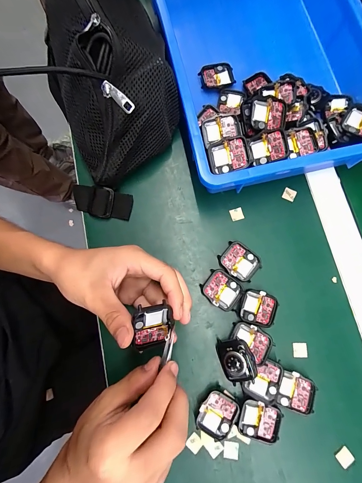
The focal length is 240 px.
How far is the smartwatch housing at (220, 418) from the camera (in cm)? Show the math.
Edge pixels: (228, 396), (207, 434)
Real size ≈ 4.7 cm
Apparent size = √((228 - 207)² + (434 - 396)²) = 43 px
Depth = focal length × real size / apparent size = 240 × 4.7 / 43 = 26.2 cm
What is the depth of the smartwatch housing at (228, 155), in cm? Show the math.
Edge pixels: (208, 160), (247, 151)
Real size ≈ 4.4 cm
Apparent size = √((247 - 208)² + (160 - 151)²) = 40 px
Depth = focal length × real size / apparent size = 240 × 4.4 / 40 = 26.4 cm
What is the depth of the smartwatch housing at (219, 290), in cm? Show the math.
Edge pixels: (206, 279), (237, 302)
Real size ≈ 4.5 cm
Apparent size = √((237 - 206)² + (302 - 279)²) = 39 px
Depth = focal length × real size / apparent size = 240 × 4.5 / 39 = 27.7 cm
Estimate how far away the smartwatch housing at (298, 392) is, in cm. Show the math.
Edge pixels: (301, 375), (292, 410)
Real size ≈ 4.0 cm
Apparent size = √((301 - 292)² + (410 - 375)²) = 36 px
Depth = focal length × real size / apparent size = 240 × 4.0 / 36 = 26.7 cm
